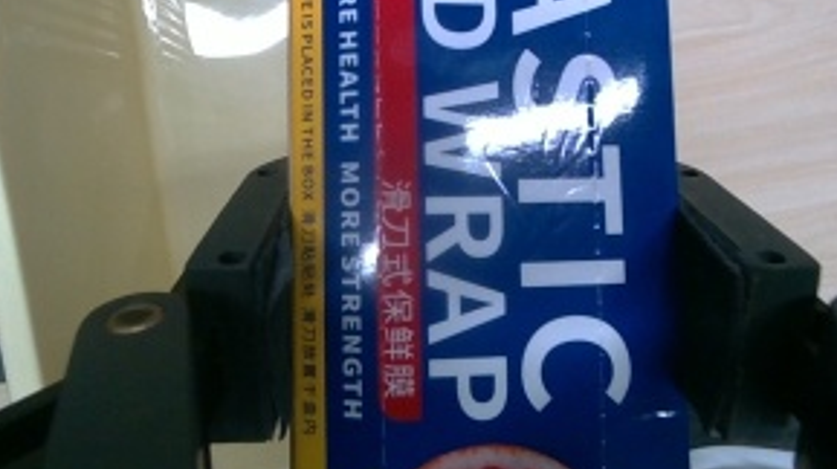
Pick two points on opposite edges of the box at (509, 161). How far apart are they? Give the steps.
Actual span ≈ 5.3 cm
Edge pixels: (293, 163), (672, 160)
Apparent span = sqrt((672 - 293)^2 + (163 - 160)^2) = 379 px
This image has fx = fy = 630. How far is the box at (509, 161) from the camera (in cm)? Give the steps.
Depth = focal length * actual span / apparent span = 630 * 5.3 / 379 = 8.8 cm
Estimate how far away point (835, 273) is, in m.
0.415
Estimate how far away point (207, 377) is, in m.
0.073
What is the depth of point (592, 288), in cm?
8.5
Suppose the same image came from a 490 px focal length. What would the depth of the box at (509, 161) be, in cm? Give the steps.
Depth = focal length * actual span / apparent span = 490 * 5.3 / 379 = 6.9 cm
